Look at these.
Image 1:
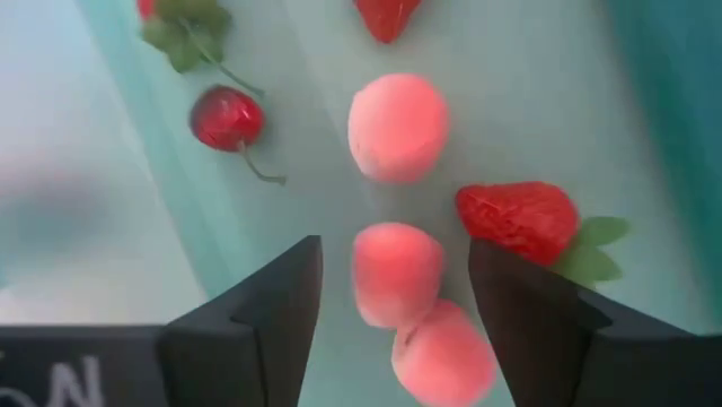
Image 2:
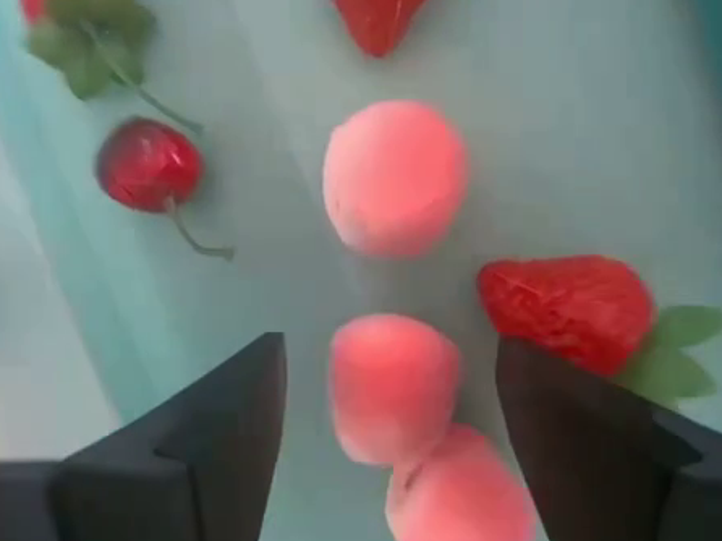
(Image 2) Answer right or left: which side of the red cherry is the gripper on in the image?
right
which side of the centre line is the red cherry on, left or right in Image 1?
left
